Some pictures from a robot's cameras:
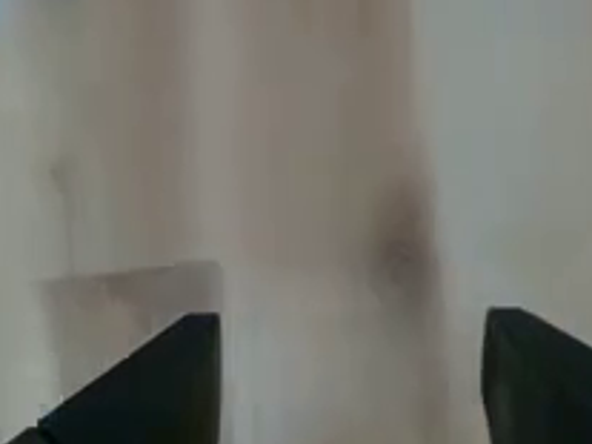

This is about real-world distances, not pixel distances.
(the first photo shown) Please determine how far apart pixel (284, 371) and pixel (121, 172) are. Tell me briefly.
It comes to 5.5 centimetres.
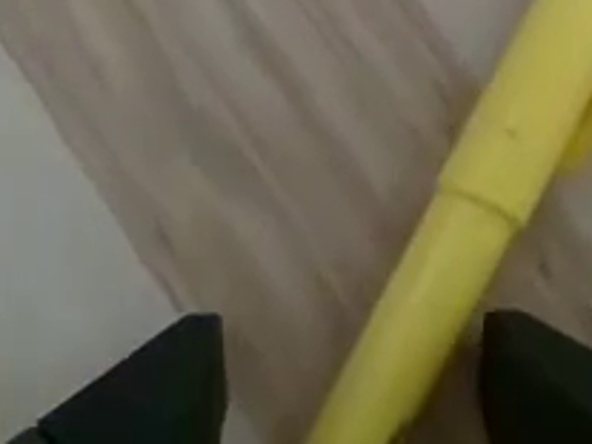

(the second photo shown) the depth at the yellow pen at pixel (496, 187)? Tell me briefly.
Maybe 10.2 centimetres.
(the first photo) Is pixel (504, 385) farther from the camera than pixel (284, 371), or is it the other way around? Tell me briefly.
The more distant is pixel (284, 371).
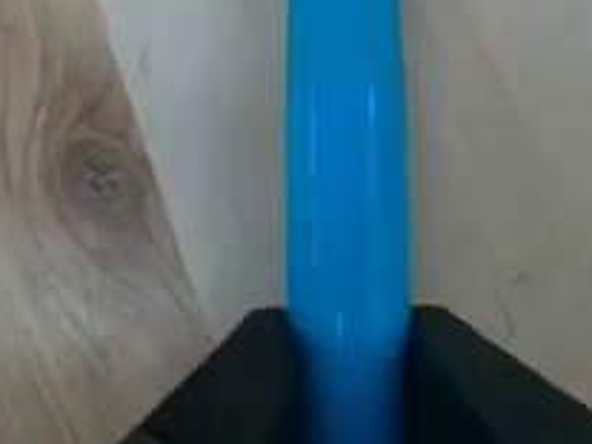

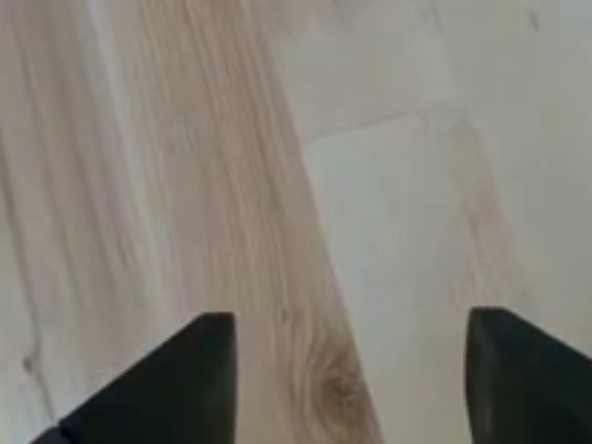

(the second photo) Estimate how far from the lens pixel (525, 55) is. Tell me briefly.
10.5 centimetres.
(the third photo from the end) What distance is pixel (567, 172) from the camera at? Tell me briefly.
Looks like 11.1 centimetres.
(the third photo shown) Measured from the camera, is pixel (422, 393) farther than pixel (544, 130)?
No
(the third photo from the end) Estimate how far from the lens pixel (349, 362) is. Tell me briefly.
It's about 10.3 centimetres away.
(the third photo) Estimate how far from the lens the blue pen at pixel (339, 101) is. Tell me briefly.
The blue pen at pixel (339, 101) sits about 10.2 centimetres away.
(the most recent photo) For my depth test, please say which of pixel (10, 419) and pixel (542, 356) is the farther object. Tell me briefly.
Pixel (10, 419) is the more distant one.
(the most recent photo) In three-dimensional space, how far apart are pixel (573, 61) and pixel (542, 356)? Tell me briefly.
16.3 centimetres
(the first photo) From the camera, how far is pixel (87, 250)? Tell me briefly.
Close to 19.7 centimetres.
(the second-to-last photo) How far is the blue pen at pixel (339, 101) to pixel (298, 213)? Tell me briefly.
Roughly 1.3 centimetres.
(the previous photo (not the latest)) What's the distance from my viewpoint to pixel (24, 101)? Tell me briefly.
11.6 centimetres.
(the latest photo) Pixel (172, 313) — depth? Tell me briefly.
That's 23.0 centimetres.
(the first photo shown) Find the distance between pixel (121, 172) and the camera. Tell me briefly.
Estimated at 19.8 centimetres.
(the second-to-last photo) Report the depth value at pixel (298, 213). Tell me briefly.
That's 10.3 centimetres.
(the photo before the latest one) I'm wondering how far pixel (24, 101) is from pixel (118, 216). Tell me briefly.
They're about 1.9 centimetres apart.
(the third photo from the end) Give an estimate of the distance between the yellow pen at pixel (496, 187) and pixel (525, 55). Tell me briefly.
roughly 1.6 centimetres
